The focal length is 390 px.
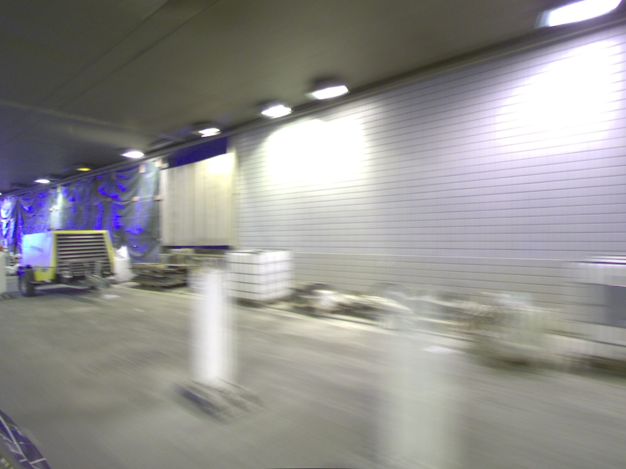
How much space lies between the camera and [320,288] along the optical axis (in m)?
7.89

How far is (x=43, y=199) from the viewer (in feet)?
68.1

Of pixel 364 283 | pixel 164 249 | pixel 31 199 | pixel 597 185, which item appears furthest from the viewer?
pixel 31 199

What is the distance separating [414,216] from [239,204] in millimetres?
5168

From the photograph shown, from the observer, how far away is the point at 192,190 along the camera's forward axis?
12000mm

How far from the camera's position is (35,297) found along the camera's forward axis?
33.2 feet

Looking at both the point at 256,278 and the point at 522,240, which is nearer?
the point at 522,240

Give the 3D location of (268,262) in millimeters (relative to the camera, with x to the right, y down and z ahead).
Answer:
(-949, 582, 8386)

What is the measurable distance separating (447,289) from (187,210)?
8.45 meters

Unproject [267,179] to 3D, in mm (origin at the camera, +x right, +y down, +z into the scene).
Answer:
(-1136, -1338, 9844)

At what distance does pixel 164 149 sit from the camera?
1286 cm

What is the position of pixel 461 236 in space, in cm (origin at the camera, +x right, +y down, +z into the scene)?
(252, 3, 662)

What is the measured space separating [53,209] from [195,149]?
11.2 m

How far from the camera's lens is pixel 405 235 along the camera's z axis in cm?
733

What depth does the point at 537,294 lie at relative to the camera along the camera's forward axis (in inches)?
227

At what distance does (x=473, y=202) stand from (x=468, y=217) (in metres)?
0.25

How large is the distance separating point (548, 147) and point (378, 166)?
294 cm

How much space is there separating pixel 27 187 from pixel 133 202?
478 inches

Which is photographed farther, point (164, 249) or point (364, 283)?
point (164, 249)

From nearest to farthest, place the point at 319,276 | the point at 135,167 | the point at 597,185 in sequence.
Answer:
the point at 597,185
the point at 319,276
the point at 135,167

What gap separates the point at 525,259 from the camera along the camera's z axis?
591cm

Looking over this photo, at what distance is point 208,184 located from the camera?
11.4 metres

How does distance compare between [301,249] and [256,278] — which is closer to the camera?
[256,278]
